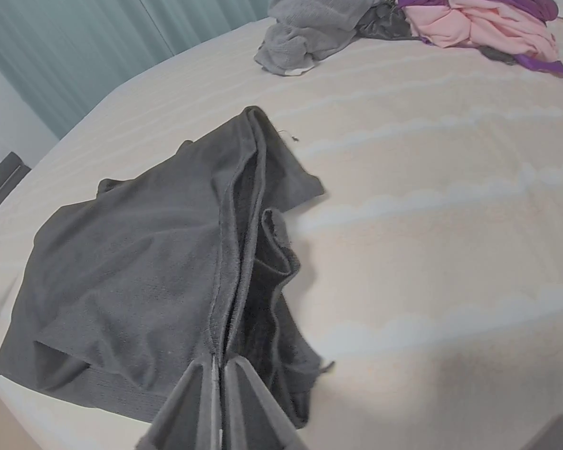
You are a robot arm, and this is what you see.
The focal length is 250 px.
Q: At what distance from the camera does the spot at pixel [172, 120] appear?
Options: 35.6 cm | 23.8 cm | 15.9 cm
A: 35.6 cm
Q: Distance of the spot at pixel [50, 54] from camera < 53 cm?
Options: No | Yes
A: No
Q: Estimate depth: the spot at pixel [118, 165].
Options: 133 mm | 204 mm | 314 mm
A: 314 mm
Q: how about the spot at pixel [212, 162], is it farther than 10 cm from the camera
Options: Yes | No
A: Yes
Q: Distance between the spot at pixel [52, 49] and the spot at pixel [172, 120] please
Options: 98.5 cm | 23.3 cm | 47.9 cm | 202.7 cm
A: 202.7 cm
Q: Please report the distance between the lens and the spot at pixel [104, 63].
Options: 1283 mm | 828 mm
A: 1283 mm
